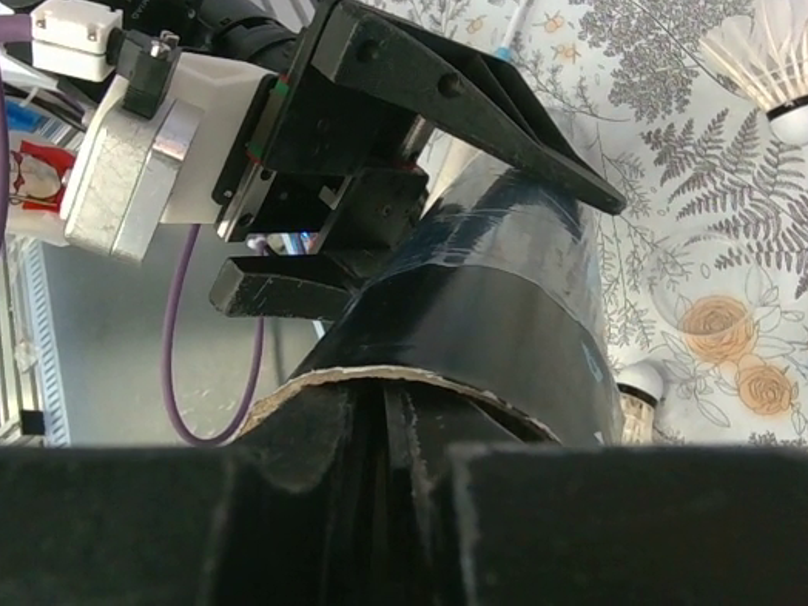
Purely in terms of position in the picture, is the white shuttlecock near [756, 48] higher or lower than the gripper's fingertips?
higher

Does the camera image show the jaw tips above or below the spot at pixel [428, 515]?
above

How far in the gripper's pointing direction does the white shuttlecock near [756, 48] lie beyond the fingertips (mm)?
243mm

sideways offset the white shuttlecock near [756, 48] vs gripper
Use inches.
right by 8.3in

